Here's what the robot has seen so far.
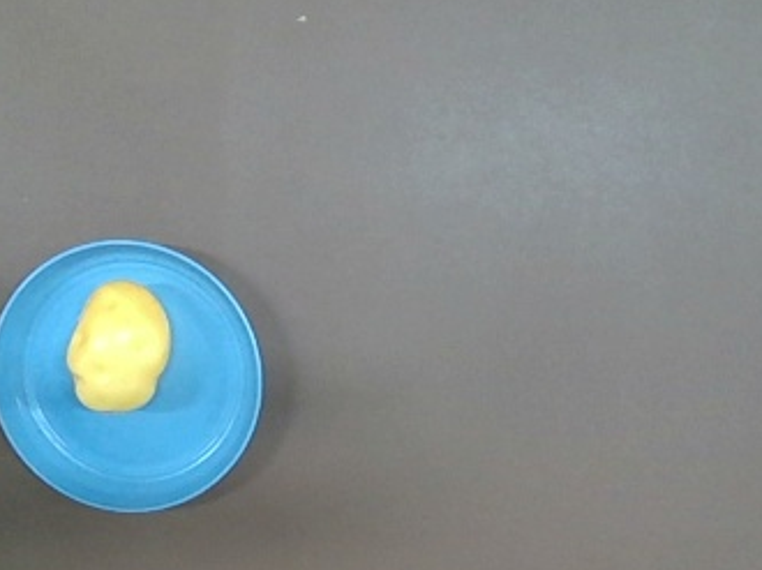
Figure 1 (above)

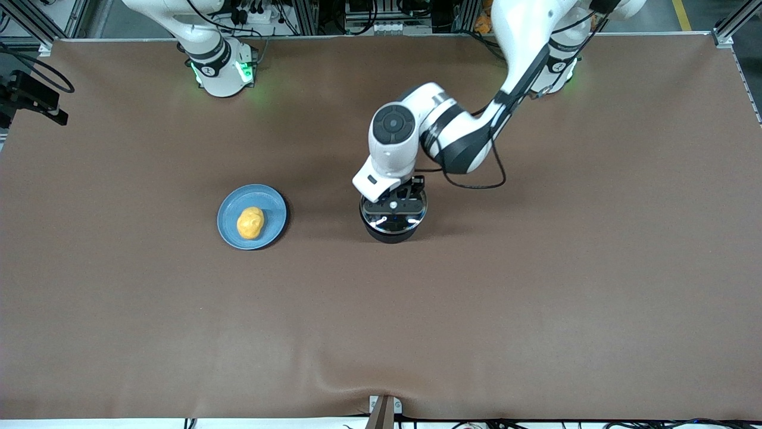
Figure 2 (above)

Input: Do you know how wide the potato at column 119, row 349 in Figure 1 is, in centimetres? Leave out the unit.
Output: 6.6
